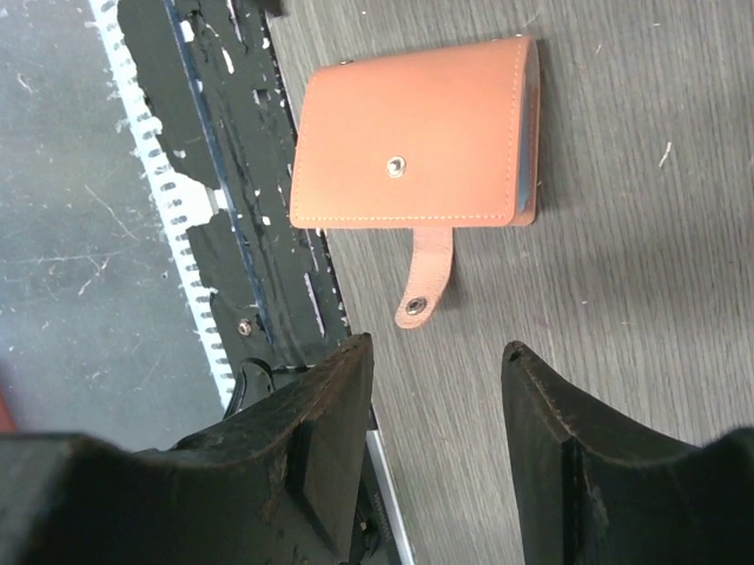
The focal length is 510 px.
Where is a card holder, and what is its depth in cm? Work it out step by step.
Position in the image: (418, 150)
Edge pixels: (414, 53), (414, 327)
Size in pixels = 327 − 53 = 274 px
True size ≈ 11.9 cm
Distance from the camera = focal length × true size / size in pixels = 510 × 11.9 / 274 = 22.1 cm
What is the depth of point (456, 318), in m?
0.260
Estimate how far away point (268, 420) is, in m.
0.087
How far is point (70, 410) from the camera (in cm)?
46.0
